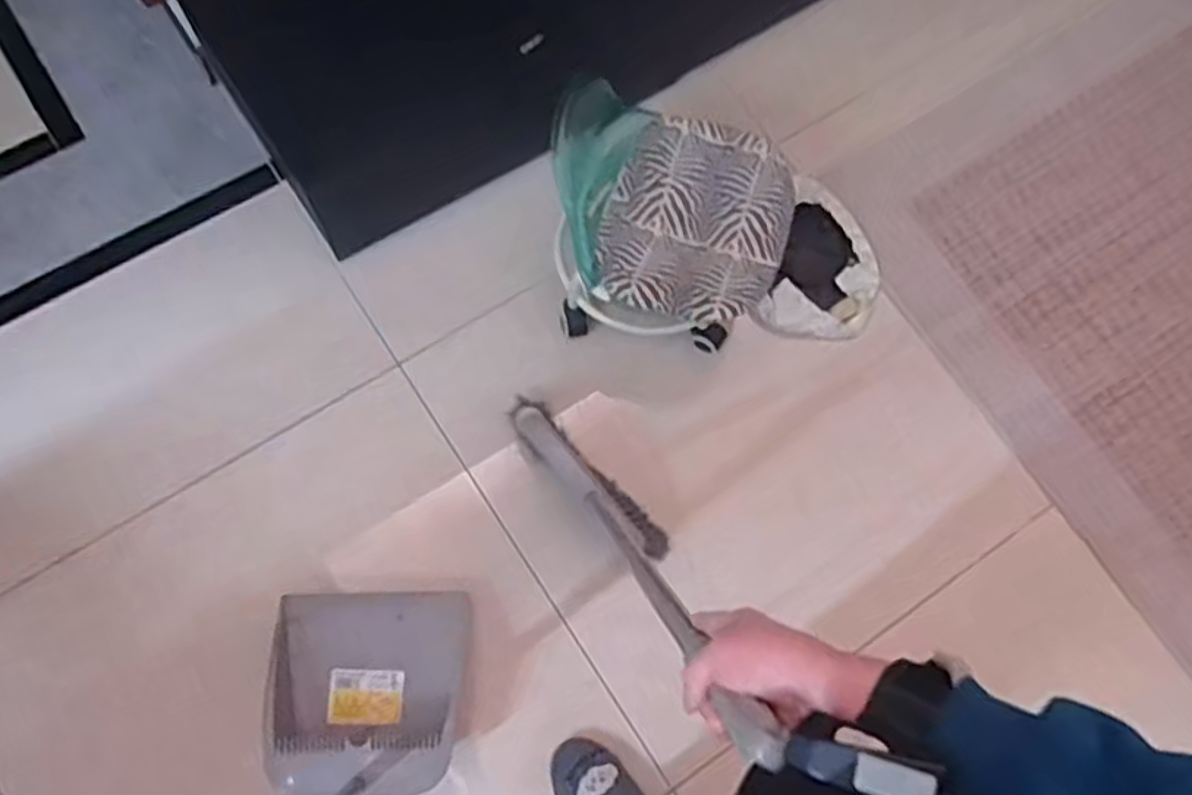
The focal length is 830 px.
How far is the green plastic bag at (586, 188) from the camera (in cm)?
125.9
